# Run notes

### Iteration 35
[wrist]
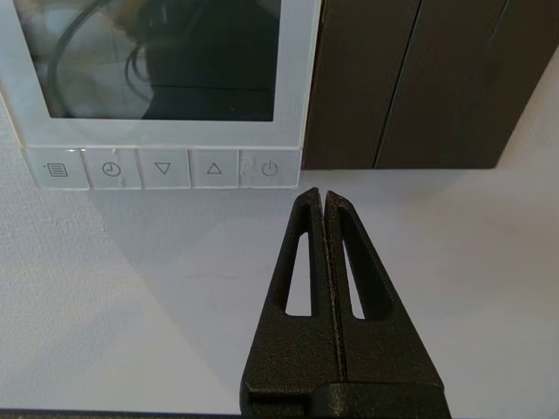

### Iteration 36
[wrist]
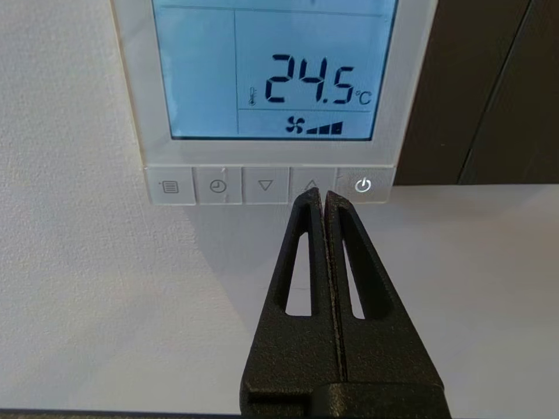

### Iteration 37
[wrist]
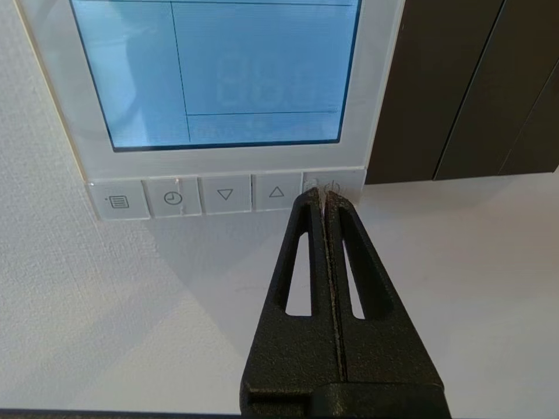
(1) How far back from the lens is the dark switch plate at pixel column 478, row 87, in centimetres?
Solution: 11.6
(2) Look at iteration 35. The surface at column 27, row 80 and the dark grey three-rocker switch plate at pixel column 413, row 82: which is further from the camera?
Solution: dark grey three-rocker switch plate at pixel column 413, row 82
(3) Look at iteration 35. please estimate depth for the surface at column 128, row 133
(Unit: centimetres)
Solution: 11.4
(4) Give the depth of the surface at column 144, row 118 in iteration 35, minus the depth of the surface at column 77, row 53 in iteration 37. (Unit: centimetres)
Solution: 2.6
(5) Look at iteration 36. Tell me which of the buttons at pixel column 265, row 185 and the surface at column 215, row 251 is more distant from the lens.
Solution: surface at column 215, row 251
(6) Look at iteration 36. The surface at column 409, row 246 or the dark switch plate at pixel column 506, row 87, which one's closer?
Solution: dark switch plate at pixel column 506, row 87
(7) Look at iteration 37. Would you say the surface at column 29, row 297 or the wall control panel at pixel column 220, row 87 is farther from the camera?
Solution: surface at column 29, row 297
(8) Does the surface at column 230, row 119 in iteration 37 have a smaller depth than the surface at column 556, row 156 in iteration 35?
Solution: yes
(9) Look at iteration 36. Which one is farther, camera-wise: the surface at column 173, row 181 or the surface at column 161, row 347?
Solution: surface at column 161, row 347
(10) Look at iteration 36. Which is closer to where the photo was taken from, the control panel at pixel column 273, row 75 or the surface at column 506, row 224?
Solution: control panel at pixel column 273, row 75
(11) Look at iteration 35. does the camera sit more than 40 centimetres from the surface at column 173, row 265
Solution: no
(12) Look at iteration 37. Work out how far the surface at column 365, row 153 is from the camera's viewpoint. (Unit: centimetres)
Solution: 11.4
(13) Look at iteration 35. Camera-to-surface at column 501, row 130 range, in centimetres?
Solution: 14.1
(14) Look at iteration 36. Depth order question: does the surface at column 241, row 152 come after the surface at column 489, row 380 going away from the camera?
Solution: no
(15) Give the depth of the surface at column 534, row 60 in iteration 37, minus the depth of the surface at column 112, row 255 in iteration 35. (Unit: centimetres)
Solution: -4.8
